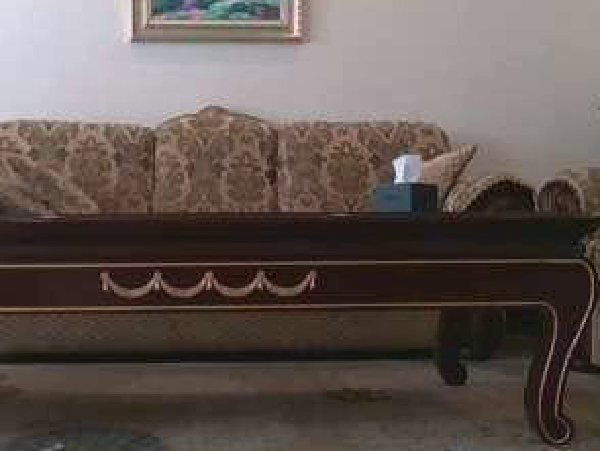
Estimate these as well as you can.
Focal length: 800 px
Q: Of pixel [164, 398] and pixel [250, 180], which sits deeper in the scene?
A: pixel [250, 180]
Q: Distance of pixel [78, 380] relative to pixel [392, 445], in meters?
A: 1.16 m
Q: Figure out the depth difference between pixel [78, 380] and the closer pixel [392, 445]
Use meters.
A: 0.73 m
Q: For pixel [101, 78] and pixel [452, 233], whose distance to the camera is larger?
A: pixel [101, 78]
